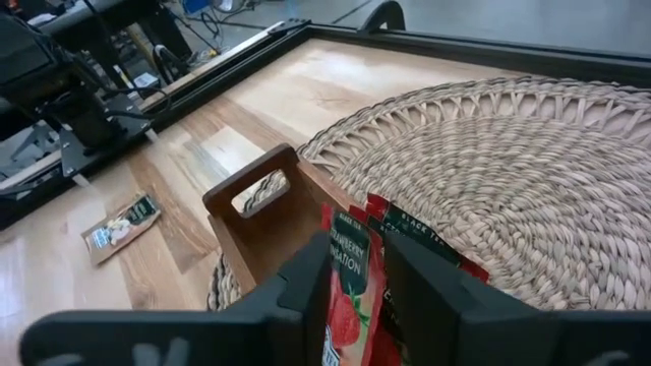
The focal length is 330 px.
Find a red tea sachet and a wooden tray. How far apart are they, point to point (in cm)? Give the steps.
Red tea sachet: pixel (356, 242), depth ≈ 13.2 cm
Wooden tray: pixel (260, 234), depth ≈ 24.1 cm
Difference across the image ≈ 6.1 cm
Depth difference = 24.1 - 13.2 = 10.9 cm
Total distance = √(difference across the image² + depth difference²) = √(6.1² + 10.9²) = 12.5 cm
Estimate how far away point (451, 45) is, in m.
0.364
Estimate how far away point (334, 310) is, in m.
0.135
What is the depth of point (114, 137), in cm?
45.4
